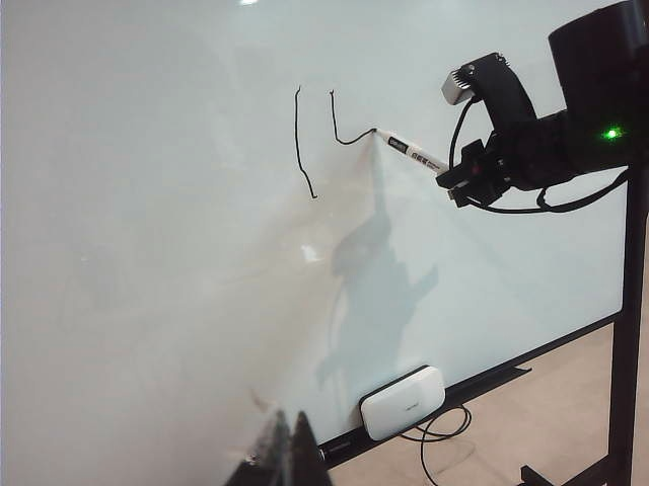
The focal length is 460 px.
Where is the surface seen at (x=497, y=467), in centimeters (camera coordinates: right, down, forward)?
(49.7, 67.7, 140.2)

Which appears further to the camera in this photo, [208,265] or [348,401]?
[348,401]

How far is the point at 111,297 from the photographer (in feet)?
1.539

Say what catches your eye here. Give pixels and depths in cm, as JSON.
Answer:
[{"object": "curved black stroke", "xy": [345, 142], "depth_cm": 54.8}]

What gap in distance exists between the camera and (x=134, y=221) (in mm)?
464

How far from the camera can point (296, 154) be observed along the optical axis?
525 mm

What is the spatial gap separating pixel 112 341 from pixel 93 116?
0.738ft

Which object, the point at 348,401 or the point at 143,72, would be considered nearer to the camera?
the point at 143,72

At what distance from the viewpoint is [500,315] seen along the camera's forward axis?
720mm

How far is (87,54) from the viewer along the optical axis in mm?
418

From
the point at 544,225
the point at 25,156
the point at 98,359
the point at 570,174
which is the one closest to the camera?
the point at 570,174

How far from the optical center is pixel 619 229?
0.808 m

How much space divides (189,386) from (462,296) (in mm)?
396

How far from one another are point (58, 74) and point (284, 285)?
12.07 inches

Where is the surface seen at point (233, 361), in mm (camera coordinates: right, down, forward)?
(-117, 139, 541)

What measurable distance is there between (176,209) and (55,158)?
0.379 feet

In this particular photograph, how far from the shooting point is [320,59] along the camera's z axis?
1.685 feet

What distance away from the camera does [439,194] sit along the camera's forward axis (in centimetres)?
62.3
